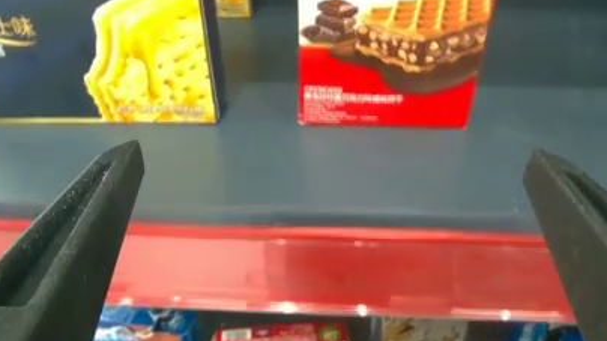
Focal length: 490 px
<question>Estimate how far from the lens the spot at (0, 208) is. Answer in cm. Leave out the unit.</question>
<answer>24.3</answer>
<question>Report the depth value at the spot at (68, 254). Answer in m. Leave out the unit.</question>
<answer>0.086</answer>
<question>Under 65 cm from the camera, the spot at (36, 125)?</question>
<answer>Yes.</answer>
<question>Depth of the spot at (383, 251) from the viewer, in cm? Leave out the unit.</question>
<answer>22.3</answer>
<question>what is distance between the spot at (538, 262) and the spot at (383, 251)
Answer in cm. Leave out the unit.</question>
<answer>6.9</answer>
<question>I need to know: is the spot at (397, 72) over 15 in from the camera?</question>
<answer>No.</answer>
